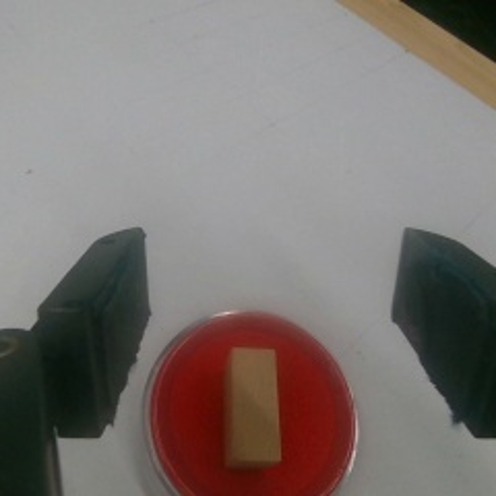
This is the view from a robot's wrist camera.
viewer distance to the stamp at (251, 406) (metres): 0.14
